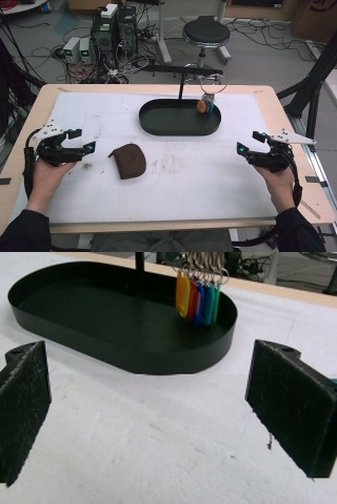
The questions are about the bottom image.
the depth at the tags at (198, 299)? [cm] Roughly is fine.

I'd say 29 centimeters.

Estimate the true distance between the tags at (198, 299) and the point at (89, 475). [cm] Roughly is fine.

Around 20 centimeters.

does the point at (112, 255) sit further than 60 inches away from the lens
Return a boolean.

True

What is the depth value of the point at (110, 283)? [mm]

It's about 408 millimeters away.

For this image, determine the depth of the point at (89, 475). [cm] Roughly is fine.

I'd say 19 centimeters.

